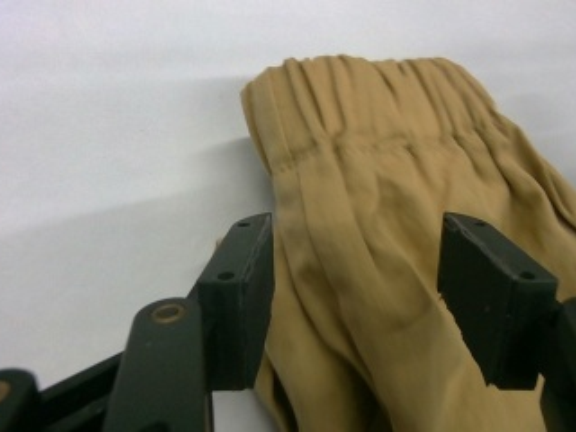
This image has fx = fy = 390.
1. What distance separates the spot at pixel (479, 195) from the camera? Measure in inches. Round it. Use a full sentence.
From the lens, the spot at pixel (479, 195) is about 6 in away.
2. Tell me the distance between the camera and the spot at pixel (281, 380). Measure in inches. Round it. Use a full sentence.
The distance from the camera to the spot at pixel (281, 380) is 4 in.
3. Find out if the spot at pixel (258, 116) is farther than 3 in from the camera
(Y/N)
Y.
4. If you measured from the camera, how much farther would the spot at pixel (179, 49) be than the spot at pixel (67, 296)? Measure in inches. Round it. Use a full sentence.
Seen from the camera, the spot at pixel (179, 49) lies further off than the spot at pixel (67, 296) by about 2 in.
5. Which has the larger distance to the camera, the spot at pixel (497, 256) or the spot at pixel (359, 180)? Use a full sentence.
From the camera's viewpoint, the farther of the spot at pixel (497, 256) and the spot at pixel (359, 180) is the spot at pixel (359, 180).
